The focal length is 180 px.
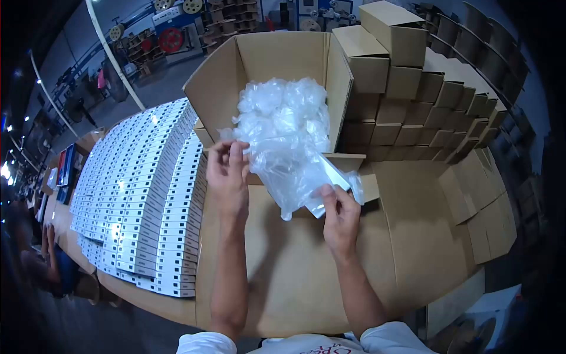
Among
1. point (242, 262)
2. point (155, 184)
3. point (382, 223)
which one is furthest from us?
point (382, 223)

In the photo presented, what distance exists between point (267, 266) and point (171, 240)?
280 millimetres

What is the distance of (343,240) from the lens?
0.253m

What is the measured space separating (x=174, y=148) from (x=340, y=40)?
0.598 metres

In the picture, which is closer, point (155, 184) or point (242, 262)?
point (242, 262)

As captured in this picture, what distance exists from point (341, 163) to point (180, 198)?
1.526 feet

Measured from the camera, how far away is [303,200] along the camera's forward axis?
282 mm

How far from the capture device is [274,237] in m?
0.496

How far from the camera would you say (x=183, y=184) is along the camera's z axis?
512 mm

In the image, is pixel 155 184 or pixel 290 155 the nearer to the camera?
pixel 290 155

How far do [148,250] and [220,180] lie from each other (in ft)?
1.120

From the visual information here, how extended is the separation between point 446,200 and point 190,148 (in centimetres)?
104.6

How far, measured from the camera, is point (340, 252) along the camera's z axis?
0.255 m

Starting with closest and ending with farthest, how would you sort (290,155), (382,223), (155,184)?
(290,155), (155,184), (382,223)

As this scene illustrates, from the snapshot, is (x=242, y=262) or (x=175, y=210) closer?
(x=242, y=262)

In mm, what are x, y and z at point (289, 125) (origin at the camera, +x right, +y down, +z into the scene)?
(31, -142, 480)

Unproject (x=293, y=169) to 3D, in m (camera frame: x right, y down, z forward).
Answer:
(0.022, -0.012, 0.273)

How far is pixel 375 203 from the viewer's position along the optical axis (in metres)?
0.523

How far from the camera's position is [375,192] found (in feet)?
1.419

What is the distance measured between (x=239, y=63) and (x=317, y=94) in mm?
267

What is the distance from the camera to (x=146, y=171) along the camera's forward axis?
17.31 inches

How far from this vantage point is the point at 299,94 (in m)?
0.482

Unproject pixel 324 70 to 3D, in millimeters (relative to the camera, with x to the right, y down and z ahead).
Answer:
(150, -345, 504)
